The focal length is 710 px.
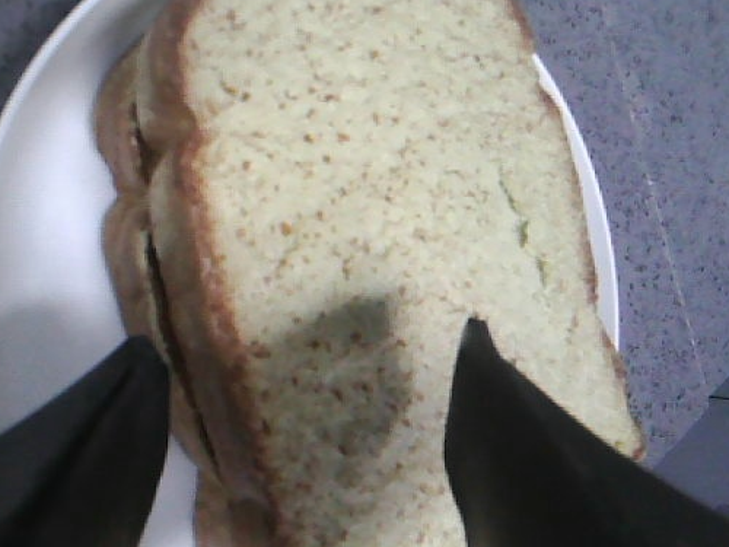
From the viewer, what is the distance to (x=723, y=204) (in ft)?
1.044

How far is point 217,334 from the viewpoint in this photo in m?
0.122

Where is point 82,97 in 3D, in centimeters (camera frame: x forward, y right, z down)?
(13.8, -5.6, -3.5)

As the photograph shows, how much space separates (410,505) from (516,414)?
0.054m

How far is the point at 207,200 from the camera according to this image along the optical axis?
0.119 m

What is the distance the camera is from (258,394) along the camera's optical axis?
12.5cm

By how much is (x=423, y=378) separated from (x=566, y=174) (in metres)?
0.069

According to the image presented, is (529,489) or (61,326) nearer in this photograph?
(529,489)

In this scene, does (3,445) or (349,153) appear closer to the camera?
(3,445)

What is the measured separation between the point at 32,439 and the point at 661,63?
11.12 inches

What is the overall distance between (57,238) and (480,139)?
93mm

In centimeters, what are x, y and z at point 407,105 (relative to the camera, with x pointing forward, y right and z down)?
(14.9, 0.9, -3.5)

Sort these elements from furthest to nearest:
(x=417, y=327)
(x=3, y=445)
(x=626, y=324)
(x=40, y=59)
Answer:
(x=626, y=324), (x=417, y=327), (x=40, y=59), (x=3, y=445)

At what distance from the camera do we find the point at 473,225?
6.27 inches

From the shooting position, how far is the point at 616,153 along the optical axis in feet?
0.885

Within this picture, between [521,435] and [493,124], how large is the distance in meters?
0.088

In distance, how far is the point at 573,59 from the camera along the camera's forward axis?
0.839 ft

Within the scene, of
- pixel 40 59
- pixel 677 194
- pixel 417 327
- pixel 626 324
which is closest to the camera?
pixel 40 59

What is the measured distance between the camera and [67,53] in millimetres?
127

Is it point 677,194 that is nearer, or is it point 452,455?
point 452,455

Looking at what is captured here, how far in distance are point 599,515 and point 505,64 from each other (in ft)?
0.384

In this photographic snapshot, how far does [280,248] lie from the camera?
0.127 m

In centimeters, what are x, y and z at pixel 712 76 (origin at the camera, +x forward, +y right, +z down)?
(31.8, 15.1, -8.6)
